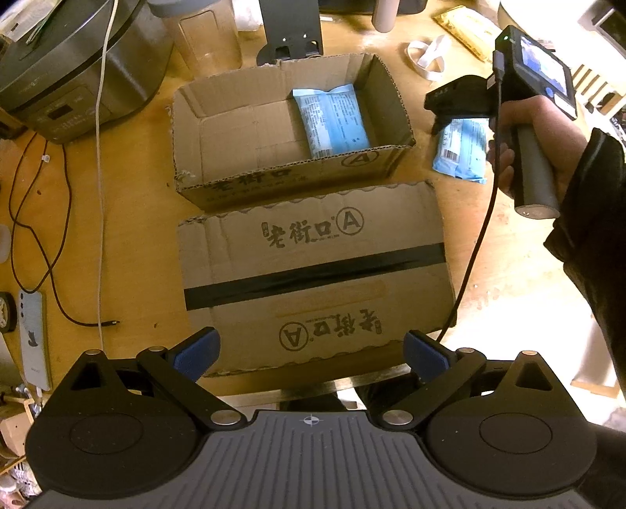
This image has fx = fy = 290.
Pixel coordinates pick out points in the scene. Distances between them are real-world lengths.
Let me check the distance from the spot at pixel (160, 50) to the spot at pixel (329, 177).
Measured point to point, the spot at pixel (160, 50) and the spot at pixel (329, 177) are 28.5 cm apart.
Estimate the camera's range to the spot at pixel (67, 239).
From the viewpoint of this photo, the spot at pixel (67, 239) is 30.2 cm away.
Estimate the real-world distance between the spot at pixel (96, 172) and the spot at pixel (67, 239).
Measured point to point, the spot at pixel (96, 172) and the spot at pixel (67, 239) are 10.3 cm apart.
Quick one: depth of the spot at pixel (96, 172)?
Seen from the camera, the spot at pixel (96, 172) lies at a depth of 31.1 cm.
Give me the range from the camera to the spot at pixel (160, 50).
Along the camera's viewing axis, the spot at pixel (160, 50) is 26.1 cm out.
